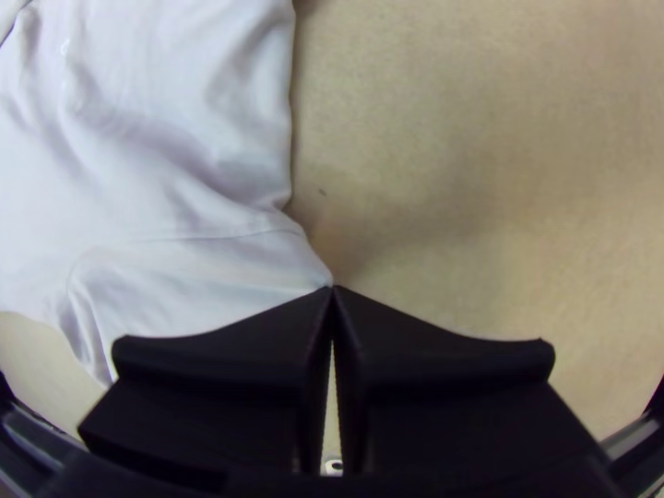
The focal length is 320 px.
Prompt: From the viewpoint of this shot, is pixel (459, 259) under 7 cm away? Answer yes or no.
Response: no

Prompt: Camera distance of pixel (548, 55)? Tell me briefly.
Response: Along the camera's viewing axis, pixel (548, 55) is 10.2 cm out.

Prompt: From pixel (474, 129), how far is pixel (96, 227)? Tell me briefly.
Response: Straight-line distance, pixel (474, 129) to pixel (96, 227): 20.0 cm.

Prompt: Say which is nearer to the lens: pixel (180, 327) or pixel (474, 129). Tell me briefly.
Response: Comparing how far pixel (180, 327) and pixel (474, 129) are from the camera, the nearer is pixel (474, 129).

